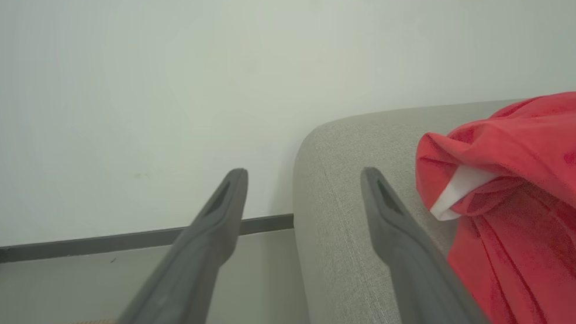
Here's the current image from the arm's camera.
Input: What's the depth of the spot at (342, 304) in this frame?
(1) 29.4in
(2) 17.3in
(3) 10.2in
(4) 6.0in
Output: (3) 10.2in
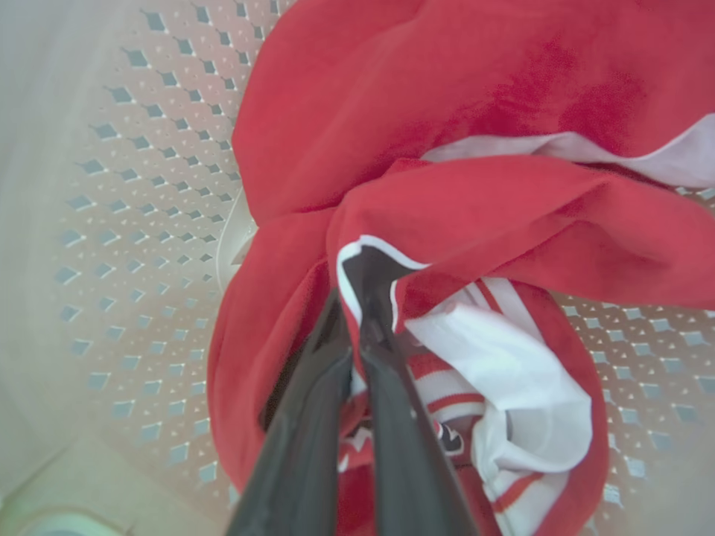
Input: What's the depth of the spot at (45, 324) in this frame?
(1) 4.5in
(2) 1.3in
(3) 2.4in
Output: (1) 4.5in
